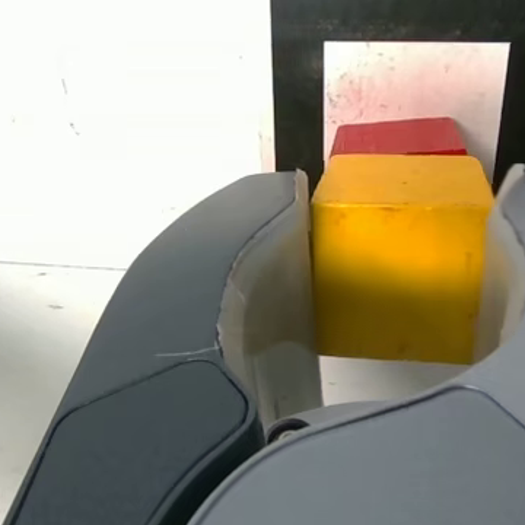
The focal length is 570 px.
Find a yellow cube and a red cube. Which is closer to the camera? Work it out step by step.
Yellow cube: pixel (400, 260), depth ≈ 11.9 cm
Red cube: pixel (397, 139), depth ≈ 18.3 cm
Comparison: 11.9 < 18.3
Answer: yellow cube
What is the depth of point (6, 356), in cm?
26.8
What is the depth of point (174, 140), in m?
0.213
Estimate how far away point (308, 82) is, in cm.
19.8
